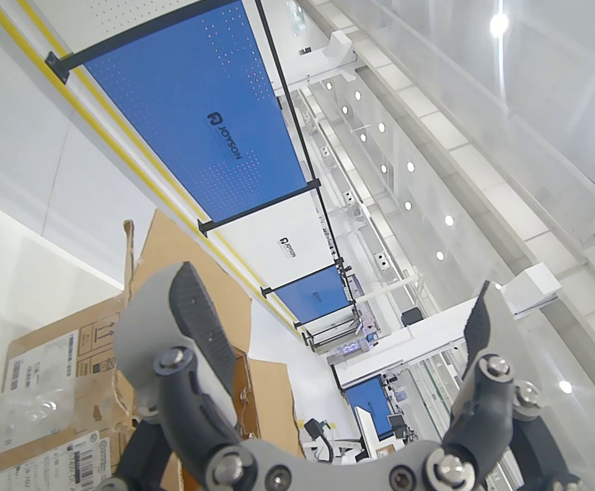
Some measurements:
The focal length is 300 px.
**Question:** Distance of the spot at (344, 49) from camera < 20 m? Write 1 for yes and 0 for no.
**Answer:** 1

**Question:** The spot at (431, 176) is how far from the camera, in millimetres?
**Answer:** 6396 mm

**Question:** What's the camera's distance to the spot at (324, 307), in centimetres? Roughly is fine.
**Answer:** 441 cm

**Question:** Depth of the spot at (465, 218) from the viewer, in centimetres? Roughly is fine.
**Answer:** 572 cm

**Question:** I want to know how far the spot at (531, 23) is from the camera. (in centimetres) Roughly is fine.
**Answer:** 366 cm

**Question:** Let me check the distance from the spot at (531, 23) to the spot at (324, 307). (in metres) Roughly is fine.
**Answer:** 4.92 m

